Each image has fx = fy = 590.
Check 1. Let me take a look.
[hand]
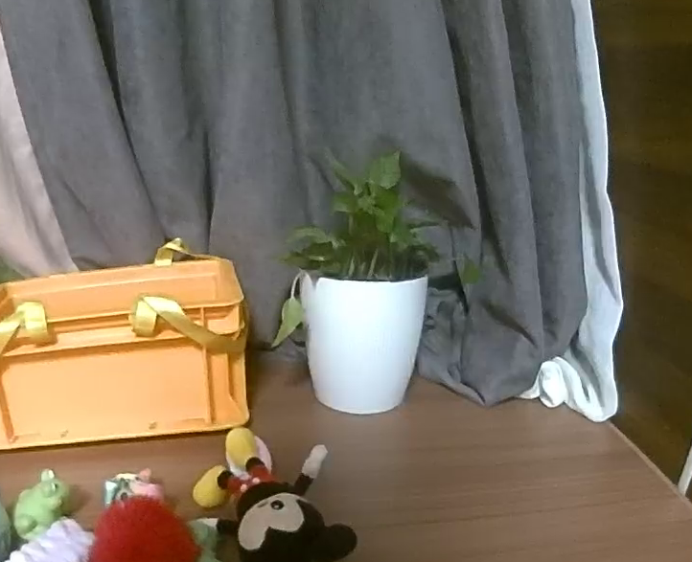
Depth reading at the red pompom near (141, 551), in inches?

It's 12.9 in away.

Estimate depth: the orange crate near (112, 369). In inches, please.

The orange crate near (112, 369) sits about 21.0 in away.

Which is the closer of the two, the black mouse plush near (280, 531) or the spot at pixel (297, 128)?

The black mouse plush near (280, 531), by the look of it.

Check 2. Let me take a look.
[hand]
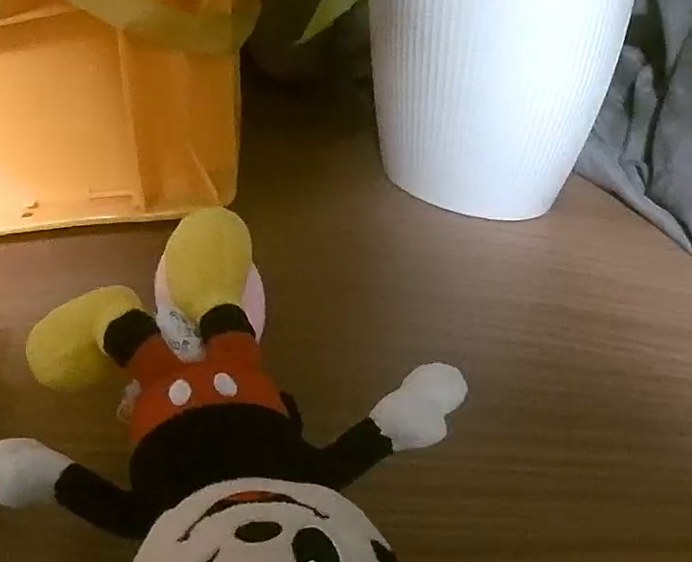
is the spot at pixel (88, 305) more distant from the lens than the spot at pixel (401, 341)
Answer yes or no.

no

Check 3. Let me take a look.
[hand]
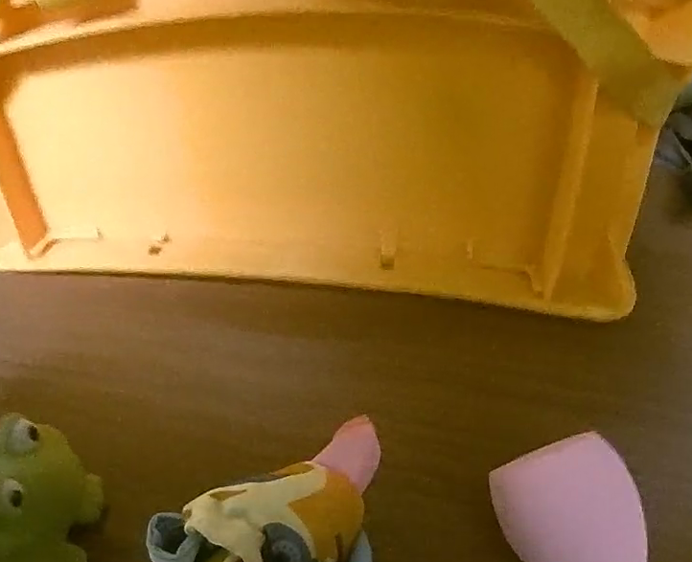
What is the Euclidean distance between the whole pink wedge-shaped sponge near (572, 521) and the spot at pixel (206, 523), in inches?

My estimate is 3.6 in.

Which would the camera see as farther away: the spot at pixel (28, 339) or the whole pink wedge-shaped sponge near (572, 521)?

It would be the spot at pixel (28, 339).

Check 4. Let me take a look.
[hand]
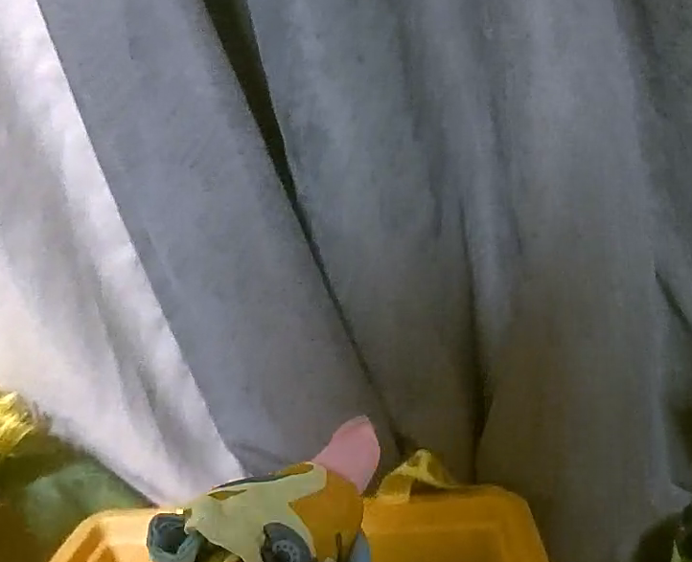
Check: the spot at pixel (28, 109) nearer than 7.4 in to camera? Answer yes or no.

no

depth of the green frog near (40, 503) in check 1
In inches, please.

Roughly 15.8 in from the viewpoint.

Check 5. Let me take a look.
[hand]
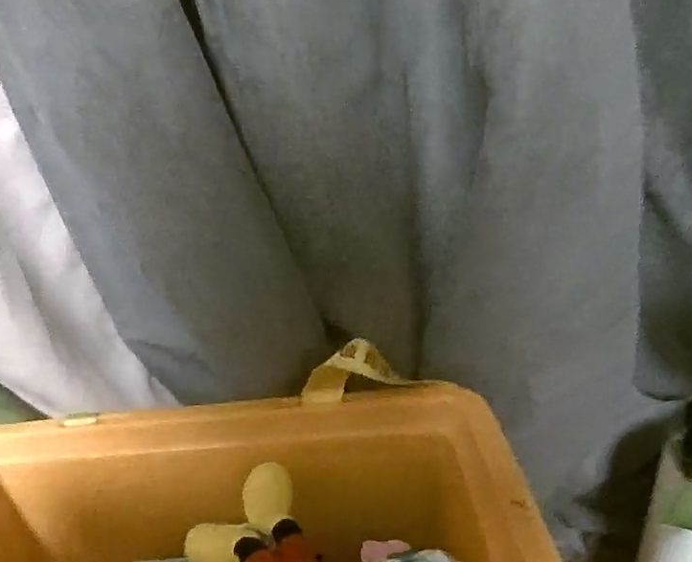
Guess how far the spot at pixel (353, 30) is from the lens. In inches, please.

I'd say 10.2 in.

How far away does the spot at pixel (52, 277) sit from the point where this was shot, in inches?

Maybe 13.4 in.

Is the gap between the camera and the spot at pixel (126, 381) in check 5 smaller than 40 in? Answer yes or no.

yes

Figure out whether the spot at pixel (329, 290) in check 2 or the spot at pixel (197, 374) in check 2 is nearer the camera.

Looks like the spot at pixel (197, 374) in check 2.

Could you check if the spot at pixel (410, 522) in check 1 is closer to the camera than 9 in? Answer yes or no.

no

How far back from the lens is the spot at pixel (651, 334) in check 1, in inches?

It's 22.9 in away.

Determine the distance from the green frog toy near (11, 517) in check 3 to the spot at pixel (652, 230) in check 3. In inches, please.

Close to 12.3 in.

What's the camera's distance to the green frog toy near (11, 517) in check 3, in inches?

The camera is 4.5 in from the green frog toy near (11, 517) in check 3.

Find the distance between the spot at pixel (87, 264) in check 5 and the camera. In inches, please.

Its depth is about 14.3 in.

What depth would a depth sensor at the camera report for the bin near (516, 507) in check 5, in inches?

Looks like 8.4 in.

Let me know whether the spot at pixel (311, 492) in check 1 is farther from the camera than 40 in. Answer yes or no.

no

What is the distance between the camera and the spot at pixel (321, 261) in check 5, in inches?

Estimated at 11.8 in.

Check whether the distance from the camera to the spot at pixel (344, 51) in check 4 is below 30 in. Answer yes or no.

yes

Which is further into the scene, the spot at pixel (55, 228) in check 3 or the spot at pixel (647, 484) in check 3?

I think the spot at pixel (55, 228) in check 3.

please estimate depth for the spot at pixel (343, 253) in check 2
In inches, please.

It's about 10.7 in away.

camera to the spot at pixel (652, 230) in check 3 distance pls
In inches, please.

That's 11.4 in.

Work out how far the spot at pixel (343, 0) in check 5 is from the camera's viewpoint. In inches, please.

The spot at pixel (343, 0) in check 5 sits about 10.0 in away.

